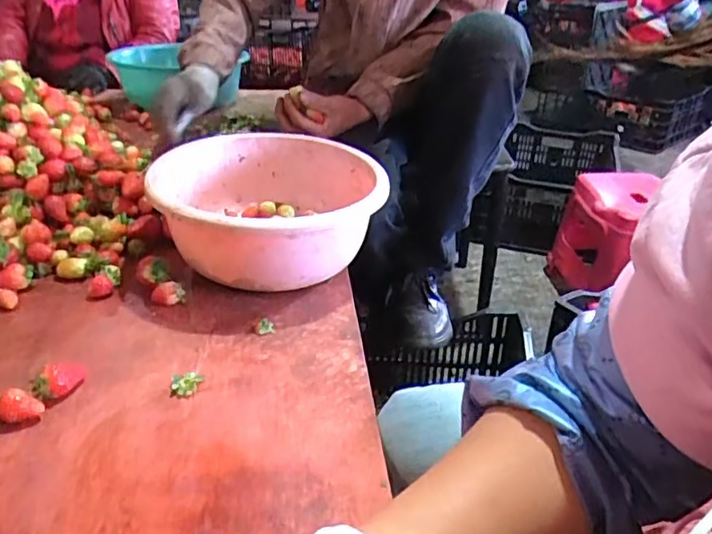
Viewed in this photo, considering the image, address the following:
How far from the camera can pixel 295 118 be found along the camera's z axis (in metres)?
0.917

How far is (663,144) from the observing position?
2390 mm

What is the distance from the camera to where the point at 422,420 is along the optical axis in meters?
0.457

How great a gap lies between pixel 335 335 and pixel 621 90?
2.361 metres

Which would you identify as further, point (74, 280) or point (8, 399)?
point (74, 280)

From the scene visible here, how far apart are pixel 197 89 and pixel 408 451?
0.691 metres

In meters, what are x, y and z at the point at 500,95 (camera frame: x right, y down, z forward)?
(0.206, -0.244, 0.847)

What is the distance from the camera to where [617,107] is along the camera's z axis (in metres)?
2.431

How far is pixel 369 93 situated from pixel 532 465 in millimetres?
755

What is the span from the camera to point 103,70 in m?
1.405

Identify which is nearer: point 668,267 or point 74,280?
point 668,267

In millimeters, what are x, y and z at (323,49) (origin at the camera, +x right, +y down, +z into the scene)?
(-61, -406, 1106)

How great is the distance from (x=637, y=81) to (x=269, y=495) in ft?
8.666

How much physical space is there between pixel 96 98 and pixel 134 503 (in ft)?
3.406

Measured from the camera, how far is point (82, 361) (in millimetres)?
525

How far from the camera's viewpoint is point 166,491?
0.414m

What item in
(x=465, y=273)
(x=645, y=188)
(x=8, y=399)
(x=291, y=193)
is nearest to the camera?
(x=8, y=399)

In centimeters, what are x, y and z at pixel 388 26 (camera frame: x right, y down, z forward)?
(5.3, -39.6, 98.0)

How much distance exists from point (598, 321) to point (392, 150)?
27.36 inches

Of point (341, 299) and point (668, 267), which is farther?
point (341, 299)

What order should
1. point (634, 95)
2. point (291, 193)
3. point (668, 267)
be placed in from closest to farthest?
point (668, 267)
point (291, 193)
point (634, 95)

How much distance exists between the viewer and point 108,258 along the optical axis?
2.232 feet

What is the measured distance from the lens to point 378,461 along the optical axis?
44.9cm
